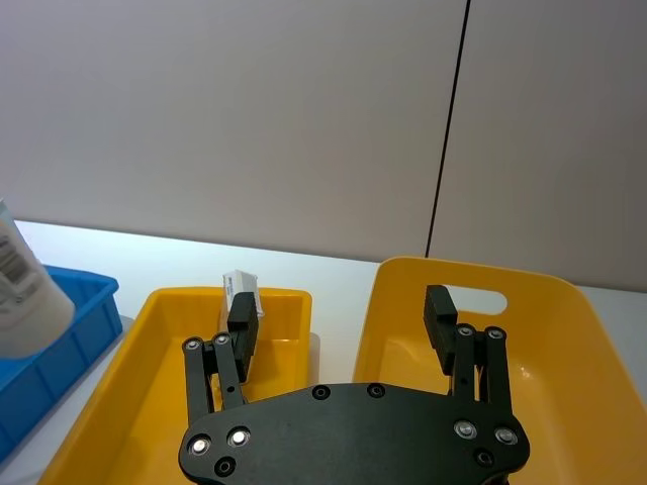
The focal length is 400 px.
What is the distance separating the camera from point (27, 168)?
65.5 cm

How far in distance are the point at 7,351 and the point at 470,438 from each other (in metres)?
0.258

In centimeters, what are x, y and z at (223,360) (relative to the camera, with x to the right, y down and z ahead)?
(-3.8, 4.4, 14.7)

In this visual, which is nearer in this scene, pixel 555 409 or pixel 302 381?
pixel 302 381

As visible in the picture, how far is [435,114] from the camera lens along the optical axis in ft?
1.642

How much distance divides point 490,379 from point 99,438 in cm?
34.8

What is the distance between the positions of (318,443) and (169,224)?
0.635 m

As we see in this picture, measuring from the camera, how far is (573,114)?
1.525ft

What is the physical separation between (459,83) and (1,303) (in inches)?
18.95

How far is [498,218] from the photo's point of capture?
56.0 cm

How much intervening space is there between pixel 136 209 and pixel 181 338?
30.0 cm

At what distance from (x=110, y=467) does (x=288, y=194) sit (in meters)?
0.398

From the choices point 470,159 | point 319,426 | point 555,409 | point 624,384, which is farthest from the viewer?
point 470,159

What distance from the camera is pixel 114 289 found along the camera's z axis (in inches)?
17.88

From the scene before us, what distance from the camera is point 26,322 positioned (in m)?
0.224

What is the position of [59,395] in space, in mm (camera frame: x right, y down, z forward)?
(-274, 158, 404)

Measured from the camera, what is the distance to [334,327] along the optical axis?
50.9 centimetres

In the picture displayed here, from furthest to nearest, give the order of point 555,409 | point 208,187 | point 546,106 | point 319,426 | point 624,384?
point 208,187 > point 546,106 > point 555,409 > point 624,384 > point 319,426

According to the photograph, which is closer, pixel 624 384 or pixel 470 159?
pixel 624 384

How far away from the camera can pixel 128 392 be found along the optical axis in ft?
1.277

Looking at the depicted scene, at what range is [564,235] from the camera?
1.813ft

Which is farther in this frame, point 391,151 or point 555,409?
point 391,151

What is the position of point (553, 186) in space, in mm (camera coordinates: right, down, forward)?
(299, -73, 518)
